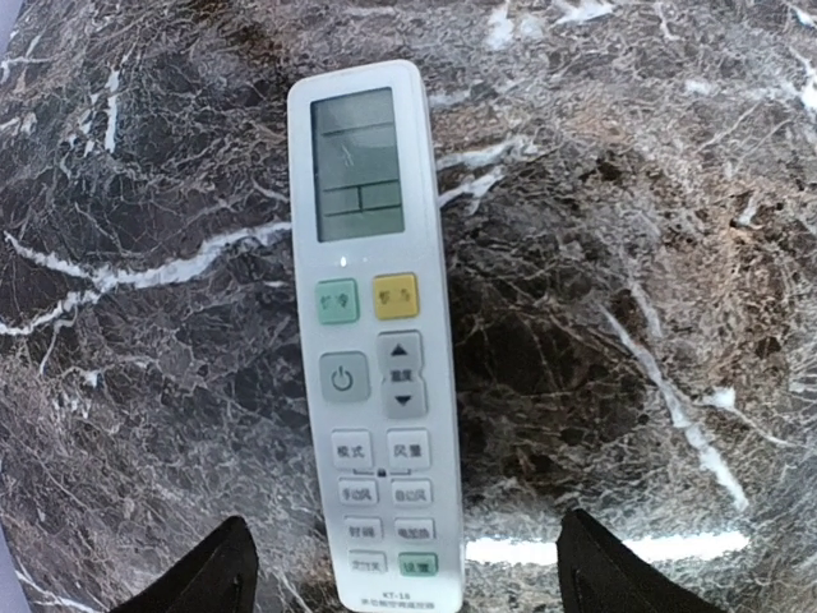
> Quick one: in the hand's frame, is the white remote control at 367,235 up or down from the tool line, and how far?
up: 6.1 cm
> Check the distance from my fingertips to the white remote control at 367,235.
7.2 cm
